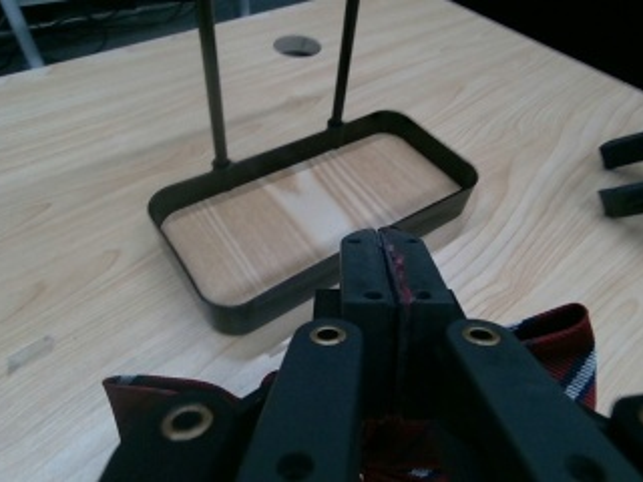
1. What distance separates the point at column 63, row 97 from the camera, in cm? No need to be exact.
37
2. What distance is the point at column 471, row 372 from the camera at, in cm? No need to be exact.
6
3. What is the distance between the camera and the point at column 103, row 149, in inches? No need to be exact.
13
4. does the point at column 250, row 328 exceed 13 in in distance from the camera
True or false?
False
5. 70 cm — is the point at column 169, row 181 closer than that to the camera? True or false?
True
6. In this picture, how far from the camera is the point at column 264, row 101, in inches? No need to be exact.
15
